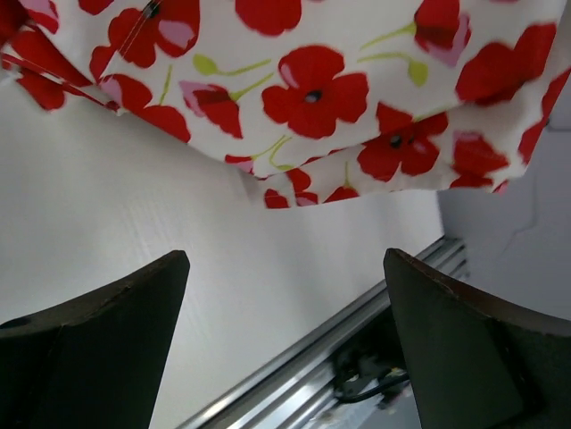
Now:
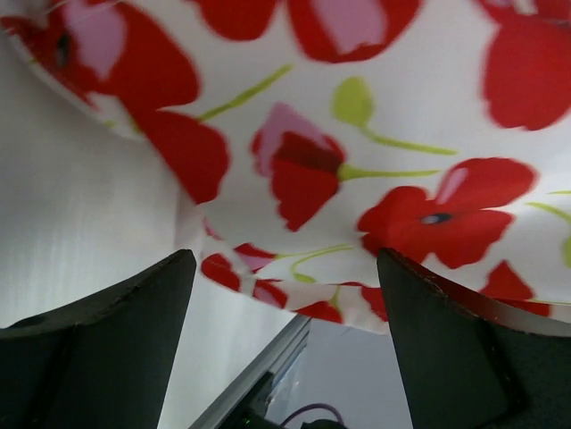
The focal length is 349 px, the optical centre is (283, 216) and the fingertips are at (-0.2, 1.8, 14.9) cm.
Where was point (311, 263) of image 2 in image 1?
[279, 155]
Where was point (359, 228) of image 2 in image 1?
[277, 122]
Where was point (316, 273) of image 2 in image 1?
[287, 160]
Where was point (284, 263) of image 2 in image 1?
[262, 161]
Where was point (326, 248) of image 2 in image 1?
[276, 142]
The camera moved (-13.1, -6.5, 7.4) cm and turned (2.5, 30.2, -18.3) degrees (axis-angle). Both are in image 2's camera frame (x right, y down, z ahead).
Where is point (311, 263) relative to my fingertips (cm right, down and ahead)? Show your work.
Match in image 1: (279, 155)
Lens distortion: small
Corrected for the turn = (279, 155) rotated by (-2.5, -30.2, 18.3) degrees = (101, 133)
Shift in x = 101 − 311 = -210 px
Pixels from centre = 101 − 283 = -182 px
Depth = (focal length × move right − pixels from centre × move ahead) / shift = (349 × (-13.1) − (-182) × 7.4) / (-210) = (-4571.9 − (-1346.8)) / (-210) = -3225.1 / (-210) = 15.4 cm
Right of the camera = (x − centre x) × depth / focal length = (311 − 283) × 15.4 / 349 = 1.2 cm
Down from the camera = (y − centre y) × depth / focal length = (263 − 216) × 15.4 / 349 = 2.1 cm
From the fingertips = (right, down, depth) − fingertips = (1.2, 2.1, 15.4) − (-0.2, 1.8, 14.9) = (1.4, 0.3, 0.5) cm
If I closed now, would that point be between the fingertips? yes
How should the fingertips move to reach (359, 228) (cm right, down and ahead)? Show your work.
Match in image 1: (277, 122)
Lens distortion: small
Corrected for the turn = (277, 122) rotated by (-2.5, -30.2, 18.3) degrees = (111, 98)
Shift in x = 111 − 359 = -248 px
Pixels from centre = 111 − 283 = -172 px
Depth = (focal length × move right − pixels from centre × move ahead) / shift = (349 × (-13.1) − (-172) × 7.4) / (-248) = (-4571.9 − (-1272.8)) / (-248) = -3299.1 / (-248) = 13.3 cm
Right of the camera = (x − centre x) × depth / focal length = (359 − 283) × 13.3 / 349 = 2.9 cm
Down from the camera = (y − centre y) × depth / focal length = (228 − 216) × 13.3 / 349 = 0.5 cm
From the fingertips = (right, down, depth) − fingertips = (2.9, 0.5, 13.3) − (-0.2, 1.8, 14.9) = (3.1, -1.3, -1.6) cm
If I closed now, would that point be between the fingertips? no
